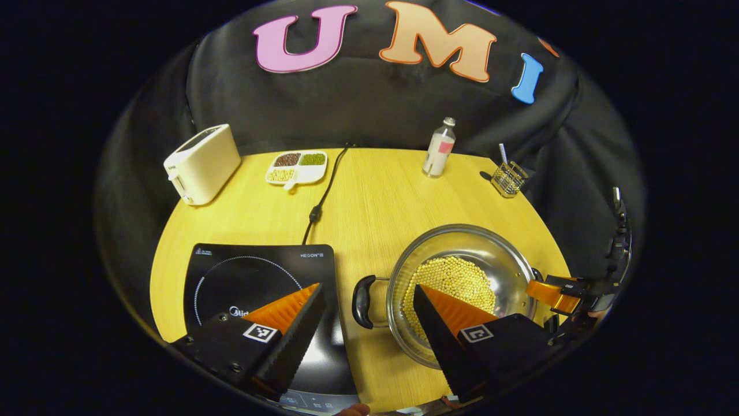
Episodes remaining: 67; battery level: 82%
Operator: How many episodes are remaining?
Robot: There are 67 episodes remaining.
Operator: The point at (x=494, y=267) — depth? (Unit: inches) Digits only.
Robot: 10.4
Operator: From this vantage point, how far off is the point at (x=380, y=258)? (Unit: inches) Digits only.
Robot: 12.4
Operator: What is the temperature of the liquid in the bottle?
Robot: The temperature of the liquid cannot be determined from the photo.
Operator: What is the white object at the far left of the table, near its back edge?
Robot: It appears to be a white toaster.
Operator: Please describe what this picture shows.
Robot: The picture shows a wooden table in front of a black curtain with large colourful letters, holding a white toaster, a divided tray, a bottle, a small wire basket, a black induction cooktop and a pot of small yellow pieces, with gripper jaws in the foreground.
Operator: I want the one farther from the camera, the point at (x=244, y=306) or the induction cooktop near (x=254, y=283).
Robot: induction cooktop near (x=254, y=283)
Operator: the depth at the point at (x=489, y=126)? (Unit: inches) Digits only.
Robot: 19.4
